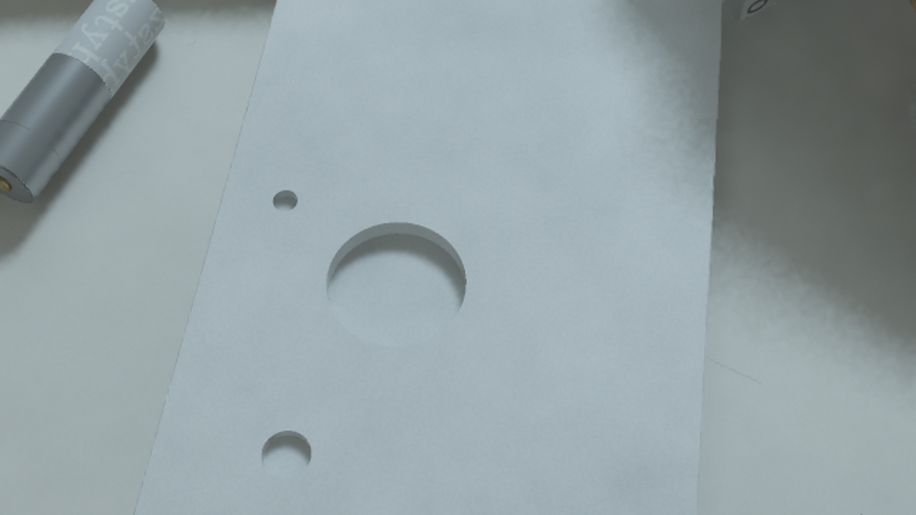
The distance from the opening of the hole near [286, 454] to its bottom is 0.003m.
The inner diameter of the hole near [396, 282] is 0.037m.
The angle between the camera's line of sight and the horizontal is 61 deg.
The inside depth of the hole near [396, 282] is 0.006m.
